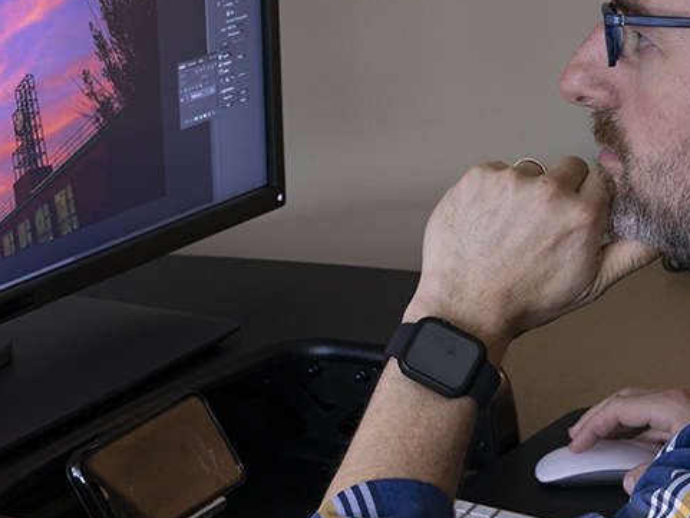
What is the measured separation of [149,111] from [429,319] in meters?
0.36

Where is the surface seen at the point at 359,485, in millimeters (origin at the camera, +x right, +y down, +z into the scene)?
(9, 136, 919)

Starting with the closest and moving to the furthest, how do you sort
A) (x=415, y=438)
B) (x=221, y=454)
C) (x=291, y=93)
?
1. (x=415, y=438)
2. (x=221, y=454)
3. (x=291, y=93)

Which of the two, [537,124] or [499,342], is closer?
[499,342]

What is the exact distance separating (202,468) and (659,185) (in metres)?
0.39

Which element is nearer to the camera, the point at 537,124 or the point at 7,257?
the point at 7,257

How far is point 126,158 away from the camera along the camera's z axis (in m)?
1.24

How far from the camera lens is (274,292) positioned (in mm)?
1431

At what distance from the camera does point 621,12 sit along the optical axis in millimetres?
1011

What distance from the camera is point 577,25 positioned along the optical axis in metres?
1.93

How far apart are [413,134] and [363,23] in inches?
6.2

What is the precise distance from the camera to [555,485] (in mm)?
1208

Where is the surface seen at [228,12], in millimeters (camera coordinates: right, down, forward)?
(-102, -216, 1320)

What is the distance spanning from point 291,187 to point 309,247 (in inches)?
3.3

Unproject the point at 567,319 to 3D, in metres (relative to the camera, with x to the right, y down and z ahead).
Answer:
(0.24, 0.07, 1.66)

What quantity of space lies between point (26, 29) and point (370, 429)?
0.41 metres

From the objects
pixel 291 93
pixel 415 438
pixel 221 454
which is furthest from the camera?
pixel 291 93

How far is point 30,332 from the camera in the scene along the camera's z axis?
1.29 meters

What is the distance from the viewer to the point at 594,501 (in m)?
1.19

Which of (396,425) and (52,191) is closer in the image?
(396,425)

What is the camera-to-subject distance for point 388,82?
1.78 meters

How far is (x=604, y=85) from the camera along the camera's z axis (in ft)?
3.46

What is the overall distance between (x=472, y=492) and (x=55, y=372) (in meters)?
0.34
